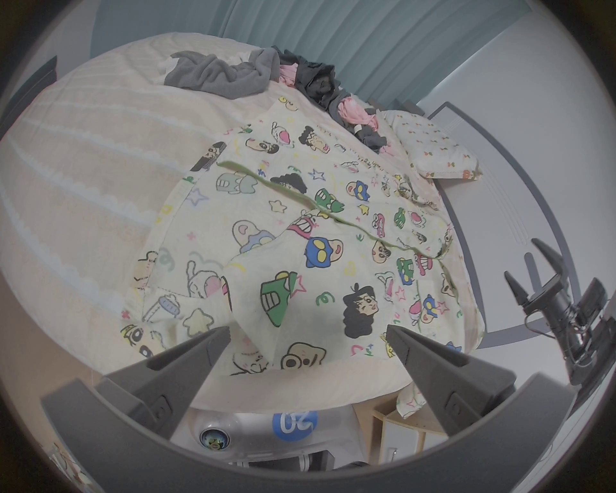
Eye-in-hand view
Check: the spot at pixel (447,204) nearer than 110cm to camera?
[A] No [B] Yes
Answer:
B
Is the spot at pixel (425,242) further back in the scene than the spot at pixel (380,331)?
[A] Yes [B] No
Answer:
A
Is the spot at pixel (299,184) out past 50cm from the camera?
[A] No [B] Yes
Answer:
A
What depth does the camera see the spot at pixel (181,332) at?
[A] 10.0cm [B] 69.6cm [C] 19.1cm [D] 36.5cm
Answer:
A
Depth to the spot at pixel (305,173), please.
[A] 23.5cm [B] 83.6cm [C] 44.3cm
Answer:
A
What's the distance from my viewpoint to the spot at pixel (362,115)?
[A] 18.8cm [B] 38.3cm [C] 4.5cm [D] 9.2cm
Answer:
B
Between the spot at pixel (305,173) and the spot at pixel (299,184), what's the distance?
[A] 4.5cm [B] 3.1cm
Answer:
B
